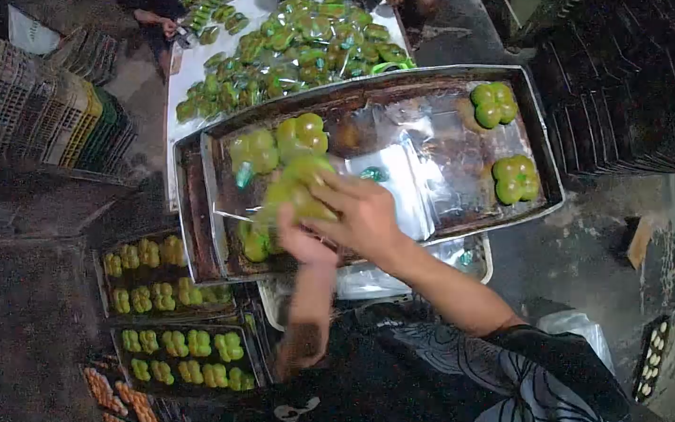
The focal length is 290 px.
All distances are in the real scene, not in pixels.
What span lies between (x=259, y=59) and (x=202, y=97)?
14.00 inches

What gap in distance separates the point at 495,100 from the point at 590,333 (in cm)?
120.2

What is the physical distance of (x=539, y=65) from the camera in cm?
113.4

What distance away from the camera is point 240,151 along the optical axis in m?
0.677

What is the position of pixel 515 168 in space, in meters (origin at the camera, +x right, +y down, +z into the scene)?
(0.419, -0.105, 0.592)

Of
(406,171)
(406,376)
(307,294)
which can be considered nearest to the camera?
(406,376)

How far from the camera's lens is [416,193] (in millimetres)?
614

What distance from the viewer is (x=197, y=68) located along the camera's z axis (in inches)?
48.28

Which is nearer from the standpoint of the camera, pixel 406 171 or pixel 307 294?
pixel 307 294

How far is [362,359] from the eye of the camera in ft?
1.218

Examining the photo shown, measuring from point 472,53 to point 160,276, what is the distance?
2.046 metres

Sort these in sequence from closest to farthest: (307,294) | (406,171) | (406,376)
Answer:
(406,376)
(307,294)
(406,171)

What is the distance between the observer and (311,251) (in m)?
0.351

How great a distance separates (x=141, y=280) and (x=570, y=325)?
1.996 meters

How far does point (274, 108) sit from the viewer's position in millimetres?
668

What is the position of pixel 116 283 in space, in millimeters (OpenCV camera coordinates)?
(-1083, 337, 1083)

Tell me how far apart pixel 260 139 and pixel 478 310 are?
59.0cm

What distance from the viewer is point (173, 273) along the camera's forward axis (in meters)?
1.063

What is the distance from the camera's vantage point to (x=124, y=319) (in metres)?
1.049

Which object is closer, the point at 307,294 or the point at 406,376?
the point at 406,376

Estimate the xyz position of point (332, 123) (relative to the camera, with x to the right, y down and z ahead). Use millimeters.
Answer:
(-12, -201, 652)

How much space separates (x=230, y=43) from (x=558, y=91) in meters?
1.708
